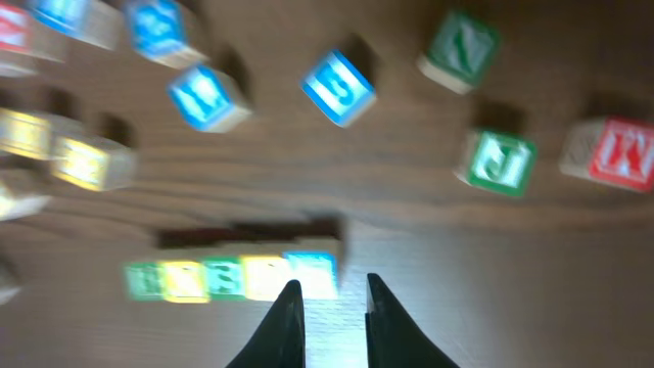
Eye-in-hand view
If the photo is rotated 180 degrees, on which side of the blue cube at (337,87) does the small green-faced wooden cube at (455,61) appear, left or right? Answer in JSON.
Answer:
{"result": "left"}
On a mirror-reversed display of this view, which side of the small green-faced wooden cube at (455,61) would the blue cube at (337,87) show up on, right or left? Answer in JSON.
Answer:
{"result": "right"}
Ignoring the half of the frame that the green block at (503,159) is missing from, which half remains to look at, right or left? Answer in JSON.
Answer:
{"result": "right"}
When a scanner sweeps this picture from top to bottom, does it reach the small green-faced wooden cube at (455,61) earlier than the green block at (503,159)? Answer in JSON.
Answer:
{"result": "yes"}
